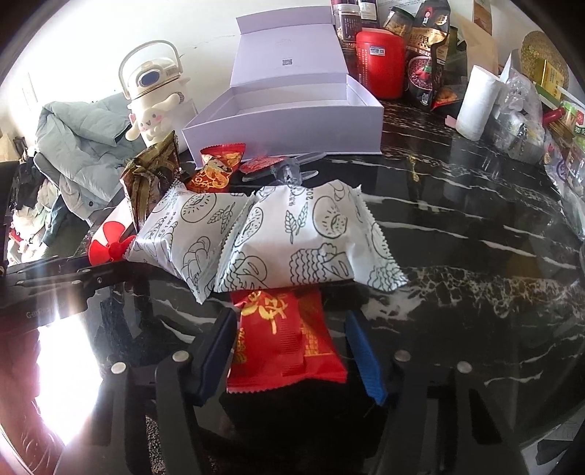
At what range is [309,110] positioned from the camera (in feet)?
0.631

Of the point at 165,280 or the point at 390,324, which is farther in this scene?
the point at 165,280

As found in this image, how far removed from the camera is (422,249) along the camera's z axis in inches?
5.84

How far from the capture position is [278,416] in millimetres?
100

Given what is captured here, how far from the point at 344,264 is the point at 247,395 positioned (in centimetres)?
9.1

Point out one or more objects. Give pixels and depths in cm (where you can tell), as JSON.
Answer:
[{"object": "white paper roll", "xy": [475, 106]}, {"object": "red canister", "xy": [380, 62]}, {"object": "open lilac box", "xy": [293, 110], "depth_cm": 19.2}, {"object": "flat red snack packet", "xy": [285, 340], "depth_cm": 9.4}]

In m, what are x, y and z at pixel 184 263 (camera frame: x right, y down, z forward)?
(-0.065, 0.007, 0.127)

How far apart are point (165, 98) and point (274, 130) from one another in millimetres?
172

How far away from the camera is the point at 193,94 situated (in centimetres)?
62.8

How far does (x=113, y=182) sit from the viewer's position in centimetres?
54.7

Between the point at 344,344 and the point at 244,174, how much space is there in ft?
0.516

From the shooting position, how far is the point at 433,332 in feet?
0.369

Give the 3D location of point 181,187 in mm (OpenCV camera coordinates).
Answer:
(-92, -55, 168)

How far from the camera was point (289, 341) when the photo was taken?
0.094 metres

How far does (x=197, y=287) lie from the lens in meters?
0.129

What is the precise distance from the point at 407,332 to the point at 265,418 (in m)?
0.097

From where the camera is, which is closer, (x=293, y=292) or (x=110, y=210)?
(x=293, y=292)

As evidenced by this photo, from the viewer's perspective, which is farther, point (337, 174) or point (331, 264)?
point (337, 174)
